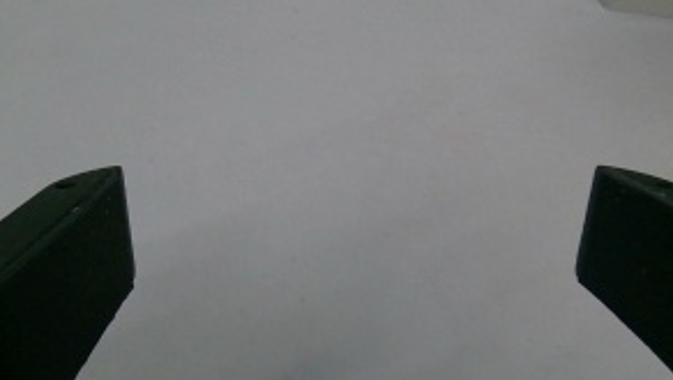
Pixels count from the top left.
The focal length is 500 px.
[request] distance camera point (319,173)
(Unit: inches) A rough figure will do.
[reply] 7 in
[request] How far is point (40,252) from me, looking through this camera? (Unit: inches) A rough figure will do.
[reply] 3 in
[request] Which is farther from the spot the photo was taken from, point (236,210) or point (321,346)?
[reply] point (236,210)
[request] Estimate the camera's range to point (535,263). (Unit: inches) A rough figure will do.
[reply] 6 in
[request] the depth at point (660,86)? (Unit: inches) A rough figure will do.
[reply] 9 in
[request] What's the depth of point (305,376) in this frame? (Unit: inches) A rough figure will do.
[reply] 5 in
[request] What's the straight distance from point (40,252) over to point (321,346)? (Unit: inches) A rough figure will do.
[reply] 3 in
